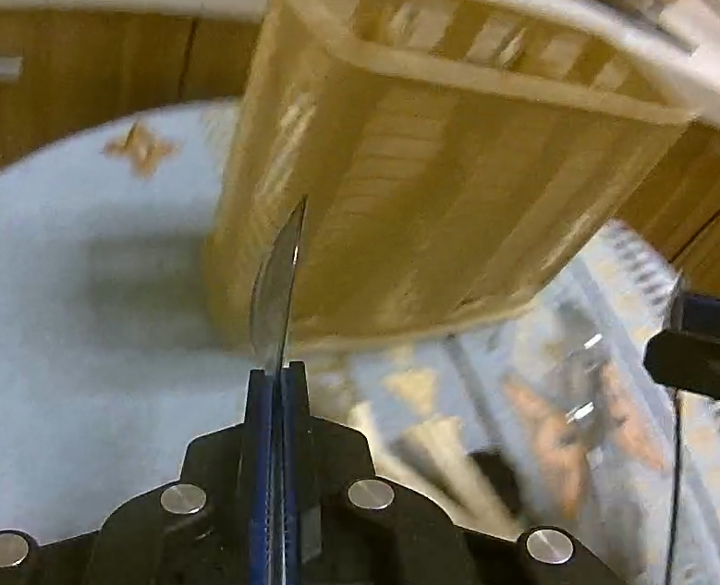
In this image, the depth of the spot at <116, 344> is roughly 218 mm.
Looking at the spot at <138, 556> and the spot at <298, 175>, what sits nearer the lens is the spot at <138, 556>.
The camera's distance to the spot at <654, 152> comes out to 223 mm.
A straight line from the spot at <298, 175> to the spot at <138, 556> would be 122 mm long.
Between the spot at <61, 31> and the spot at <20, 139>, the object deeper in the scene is the spot at <20, 139>.
